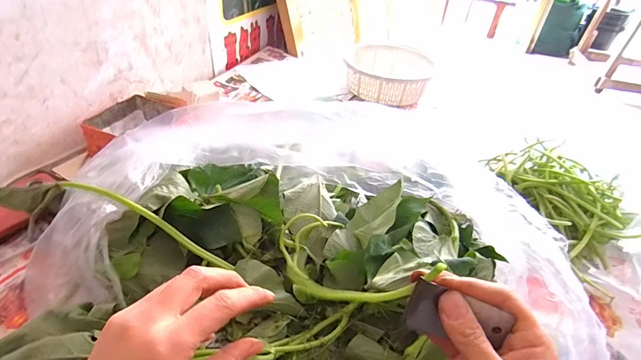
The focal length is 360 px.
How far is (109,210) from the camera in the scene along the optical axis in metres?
0.33

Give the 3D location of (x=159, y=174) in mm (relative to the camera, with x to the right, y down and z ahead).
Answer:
(-168, -5, 375)

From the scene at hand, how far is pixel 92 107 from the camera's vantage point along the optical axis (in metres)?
0.55

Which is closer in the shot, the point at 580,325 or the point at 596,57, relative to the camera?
the point at 580,325

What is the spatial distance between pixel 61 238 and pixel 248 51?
651 millimetres

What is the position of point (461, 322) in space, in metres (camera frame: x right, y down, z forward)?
(0.084, 0.085, 0.214)

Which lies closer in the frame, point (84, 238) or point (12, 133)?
point (84, 238)

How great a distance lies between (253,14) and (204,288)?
76.8 centimetres

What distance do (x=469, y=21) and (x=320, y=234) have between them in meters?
2.05

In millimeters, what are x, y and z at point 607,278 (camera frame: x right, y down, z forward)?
(326, 112, 407)

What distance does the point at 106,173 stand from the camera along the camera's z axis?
37.0 centimetres

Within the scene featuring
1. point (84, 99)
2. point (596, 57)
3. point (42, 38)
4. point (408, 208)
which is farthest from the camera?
point (596, 57)

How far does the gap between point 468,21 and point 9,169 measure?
215.4cm

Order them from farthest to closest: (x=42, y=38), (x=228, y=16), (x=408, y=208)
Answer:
(x=228, y=16)
(x=42, y=38)
(x=408, y=208)

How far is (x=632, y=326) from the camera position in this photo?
381 millimetres

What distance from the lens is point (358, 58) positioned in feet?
2.65

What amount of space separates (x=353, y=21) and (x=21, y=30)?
3.043ft

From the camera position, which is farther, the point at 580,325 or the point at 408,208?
the point at 408,208

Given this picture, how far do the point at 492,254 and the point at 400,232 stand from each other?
10.5cm

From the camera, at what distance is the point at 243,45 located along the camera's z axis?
33.18 inches

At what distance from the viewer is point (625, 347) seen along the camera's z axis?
1.197ft

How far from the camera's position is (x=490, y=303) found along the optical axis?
0.22 metres

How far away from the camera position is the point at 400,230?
36.7 centimetres
